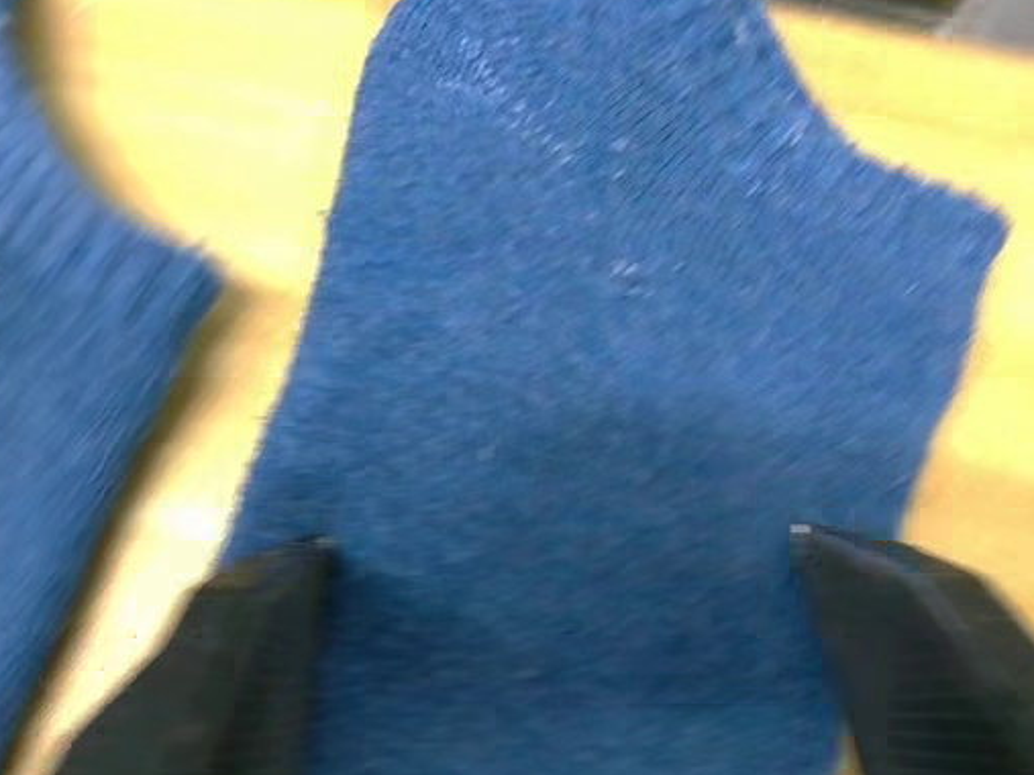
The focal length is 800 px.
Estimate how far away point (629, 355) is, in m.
0.108
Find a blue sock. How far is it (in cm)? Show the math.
Pixel: (633, 327)
Edges: (279, 409), (785, 553)
Size in pixels = √((785 − 279)² + (553 − 409)²) = 526 px
True size ≈ 6.9 cm
Distance = focal length × true size / size in pixels = 800 × 6.9 / 526 = 10.5 cm
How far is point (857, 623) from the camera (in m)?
0.086
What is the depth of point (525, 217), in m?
0.113
